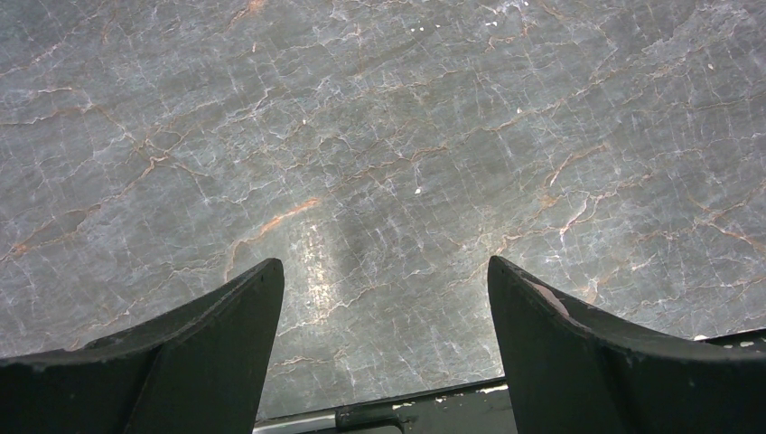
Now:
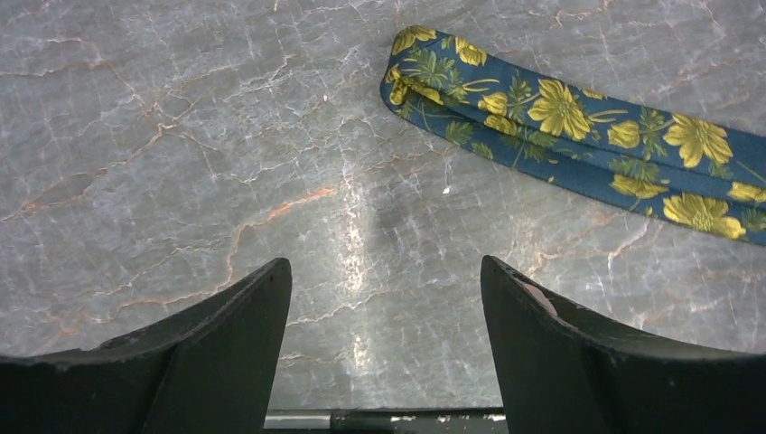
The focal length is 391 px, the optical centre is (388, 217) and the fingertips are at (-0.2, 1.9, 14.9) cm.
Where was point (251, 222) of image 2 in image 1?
[245, 238]
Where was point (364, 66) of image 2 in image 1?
[336, 92]
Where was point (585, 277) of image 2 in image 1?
[544, 252]
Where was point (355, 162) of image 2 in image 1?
[336, 174]
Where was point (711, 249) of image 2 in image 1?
[638, 215]
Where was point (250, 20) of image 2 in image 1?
[232, 61]
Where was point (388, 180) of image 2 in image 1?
[367, 187]
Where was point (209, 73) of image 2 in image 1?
[196, 109]
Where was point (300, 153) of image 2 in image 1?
[286, 171]
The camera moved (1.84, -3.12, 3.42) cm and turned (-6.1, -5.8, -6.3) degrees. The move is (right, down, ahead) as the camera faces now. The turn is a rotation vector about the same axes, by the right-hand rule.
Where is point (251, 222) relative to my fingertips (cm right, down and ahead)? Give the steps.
Same point in image 1: (245, 238)
Lens distortion: small
With the camera's turn undone = (245, 238) rotated by (6.1, 5.8, 6.3) degrees = (289, 183)
Shift in y = 183 − 222 = -39 px
Pixels from centre = 183 − 217 = -34 px
Depth = (focal length × move down − pixels from centre × move ahead) / shift = (391 × (-3.12) − (-34) × 3.42) / (-39) = (-1219.92 − (-116.28)) / (-39) = -1103.64 / (-39) = 28.3 cm
Right of the camera = (x − centre x) × depth / focal length = (251 − 388) × 28.3 / 391 = -9.9 cm
Down from the camera = (y − centre y) × depth / focal length = (222 − 217) × 28.3 / 391 = 0.4 cm
From the fingertips = (right, down, depth) − fingertips = (-9.9, 0.4, 28.3) − (-0.2, 1.9, 14.9) = (-9.7, -1.5, 13.4) cm
If I closed now, would that point be between the fingertips? no
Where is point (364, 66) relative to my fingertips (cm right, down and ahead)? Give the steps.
Same point in image 1: (336, 92)
Lens distortion: small
With the camera's turn undone = (336, 92) rotated by (6.1, 5.8, 6.3) degrees = (391, 42)
Shift in x = 391 − 364 = 27 px
Pixels from centre = 391 − 388 = 3 px
Depth = (focal length × move right − pixels from centre × move ahead) / shift = (391 × 1.84 − 3 × 3.42) / 27 = (719.44 − 10.26) / 27 = 709.18 / 27 = 26.3 cm
Right of the camera = (x − centre x) × depth / focal length = (364 − 388) × 26.3 / 391 = -1.6 cm
Down from the camera = (y − centre y) × depth / focal length = (66 − 217) × 26.3 / 391 = -10.2 cm
From the fingertips = (right, down, depth) − fingertips = (-1.6, -10.2, 26.3) − (-0.2, 1.9, 14.9) = (-1.4, -12.1, 11.4) cm
If I closed now, would that point be between the fingertips? no
